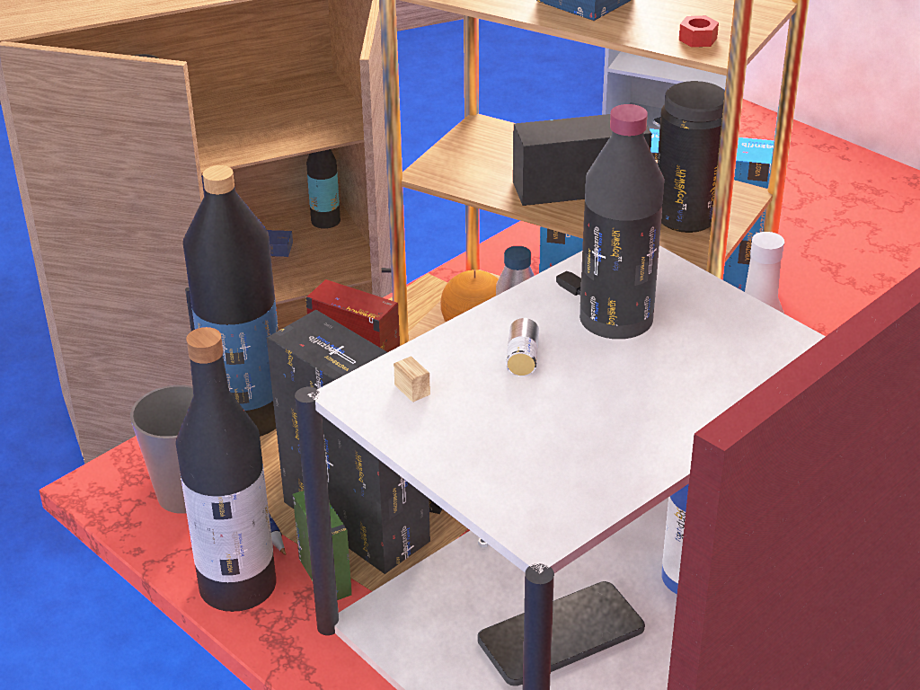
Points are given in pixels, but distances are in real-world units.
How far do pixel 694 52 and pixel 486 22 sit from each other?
128.33 inches

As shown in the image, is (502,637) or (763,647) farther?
(502,637)

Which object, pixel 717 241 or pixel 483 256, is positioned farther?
pixel 483 256

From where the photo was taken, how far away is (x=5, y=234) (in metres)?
3.70

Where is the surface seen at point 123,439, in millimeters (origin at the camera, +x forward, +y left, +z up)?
(2881, 630, -177)

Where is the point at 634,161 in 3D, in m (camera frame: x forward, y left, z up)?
(1.263, -0.143, 0.151)

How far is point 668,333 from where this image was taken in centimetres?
136.0

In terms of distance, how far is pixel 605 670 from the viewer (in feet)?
4.61

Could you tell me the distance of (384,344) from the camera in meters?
1.61

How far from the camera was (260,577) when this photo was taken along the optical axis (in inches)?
57.99

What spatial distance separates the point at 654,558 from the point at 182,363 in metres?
1.40

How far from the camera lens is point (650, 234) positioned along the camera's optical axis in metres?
1.30

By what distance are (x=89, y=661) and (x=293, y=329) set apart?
4.429ft

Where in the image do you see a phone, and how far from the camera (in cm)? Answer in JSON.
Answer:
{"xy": [573, 632], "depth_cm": 143.3}

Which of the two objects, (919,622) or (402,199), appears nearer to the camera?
(919,622)

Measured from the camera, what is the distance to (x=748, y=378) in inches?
51.48

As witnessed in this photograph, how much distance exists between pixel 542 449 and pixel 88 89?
4.737 ft

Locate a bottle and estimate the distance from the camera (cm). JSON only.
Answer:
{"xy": [622, 231], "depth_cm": 128.7}

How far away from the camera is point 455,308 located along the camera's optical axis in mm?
1779
